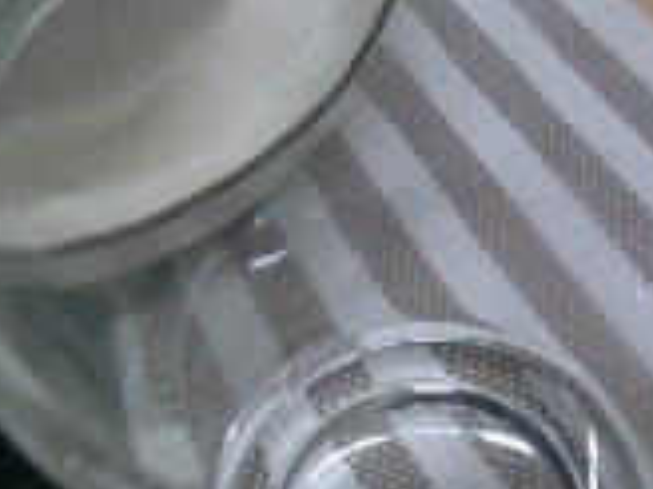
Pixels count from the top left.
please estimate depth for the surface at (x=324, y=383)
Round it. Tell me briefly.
Along the camera's viewing axis, the surface at (x=324, y=383) is 13 cm out.
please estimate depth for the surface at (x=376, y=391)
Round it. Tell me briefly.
Along the camera's viewing axis, the surface at (x=376, y=391) is 13 cm out.
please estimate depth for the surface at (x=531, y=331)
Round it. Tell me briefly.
Along the camera's viewing axis, the surface at (x=531, y=331) is 12 cm out.
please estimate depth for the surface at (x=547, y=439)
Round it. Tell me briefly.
Along the camera's viewing axis, the surface at (x=547, y=439) is 12 cm out.
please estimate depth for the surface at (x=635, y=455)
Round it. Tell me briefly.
Along the camera's viewing axis, the surface at (x=635, y=455) is 11 cm out.
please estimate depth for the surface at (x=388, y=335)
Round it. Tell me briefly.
Along the camera's viewing axis, the surface at (x=388, y=335) is 13 cm out.
